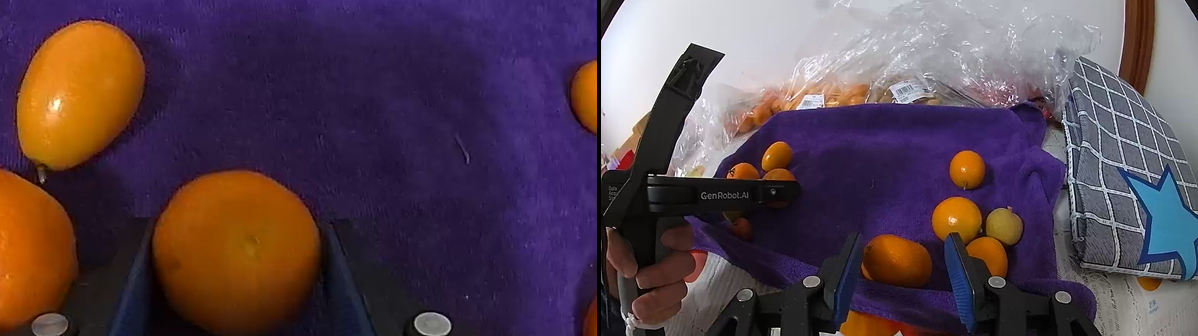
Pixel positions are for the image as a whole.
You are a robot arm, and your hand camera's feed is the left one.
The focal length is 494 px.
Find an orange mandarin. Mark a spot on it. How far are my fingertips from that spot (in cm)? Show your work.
Where the fingertips would meet: at (241, 233), depth ≈ 13.1 cm
Orange mandarin: at (237, 252), depth ≈ 9.9 cm
Forward = object depth - fingertip depth = 9.9 - 13.1 = -3.2 cm
Right of the fingertips ≈ -0.1 cm
Down from the fingertips ≈ -0.4 cm
Total distance = sqrt(forward^2 + right^2 + down^2) = sqrt((-3.2)^2 + (-0.1)^2 + (-0.4)^2) = 3.2 cm
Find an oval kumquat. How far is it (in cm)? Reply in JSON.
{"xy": [79, 103], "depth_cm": 11.9}
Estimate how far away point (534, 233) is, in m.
0.152
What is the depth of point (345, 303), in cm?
8.8
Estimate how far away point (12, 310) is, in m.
0.085
